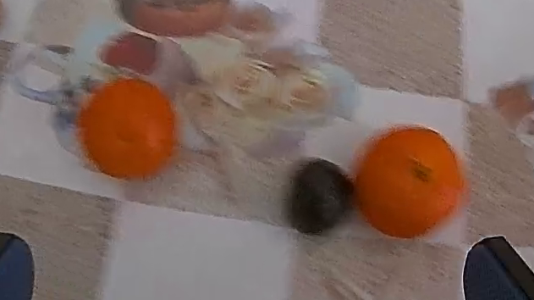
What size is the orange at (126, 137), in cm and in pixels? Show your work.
Physical size ≈ 3.6 cm
Opposite edges: (126, 78), (126, 179)
Size in the image = 179 - 78 = 101 px
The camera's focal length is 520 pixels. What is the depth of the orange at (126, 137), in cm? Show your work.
Depth = focal length · physical size / size in the image = 520 · 3.6 / 101 = 18.5 cm
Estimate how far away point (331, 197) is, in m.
0.171
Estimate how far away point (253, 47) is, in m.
0.220
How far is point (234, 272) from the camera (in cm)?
17.9
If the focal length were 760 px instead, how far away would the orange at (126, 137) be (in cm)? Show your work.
Depth = focal length · physical size / size in the image = 760 · 3.6 / 101 = 27.1 cm
